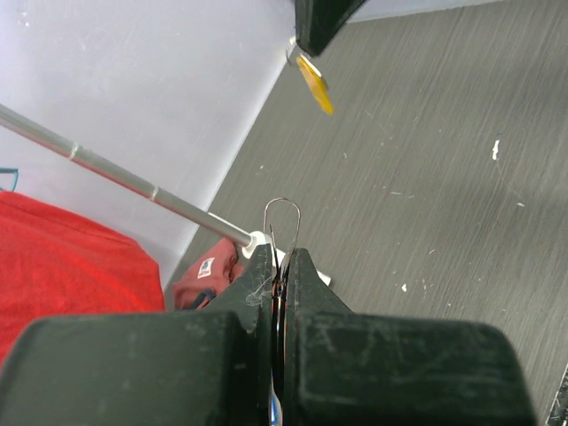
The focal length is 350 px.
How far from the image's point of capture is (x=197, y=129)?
797mm

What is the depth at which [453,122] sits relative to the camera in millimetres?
544

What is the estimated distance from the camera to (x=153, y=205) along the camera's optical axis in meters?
0.776

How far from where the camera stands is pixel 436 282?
0.469m

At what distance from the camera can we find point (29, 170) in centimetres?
60.8

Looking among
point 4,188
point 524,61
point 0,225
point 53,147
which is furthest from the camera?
point 4,188

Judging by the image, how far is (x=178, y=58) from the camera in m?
0.729

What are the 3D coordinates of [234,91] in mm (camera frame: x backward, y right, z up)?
(-835, -119, 295)

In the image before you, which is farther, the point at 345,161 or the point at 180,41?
the point at 180,41

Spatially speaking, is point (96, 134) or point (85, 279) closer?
point (85, 279)

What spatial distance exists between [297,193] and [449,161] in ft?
0.915

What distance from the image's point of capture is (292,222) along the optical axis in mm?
664

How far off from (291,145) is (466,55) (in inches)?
14.11

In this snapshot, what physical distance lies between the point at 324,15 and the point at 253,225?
1.847 feet

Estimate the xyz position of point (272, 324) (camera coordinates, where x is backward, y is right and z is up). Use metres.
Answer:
(-0.081, -0.003, -0.026)

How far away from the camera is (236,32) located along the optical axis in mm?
800

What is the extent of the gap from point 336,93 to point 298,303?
2.324 feet

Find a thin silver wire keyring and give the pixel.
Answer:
[281, 221]
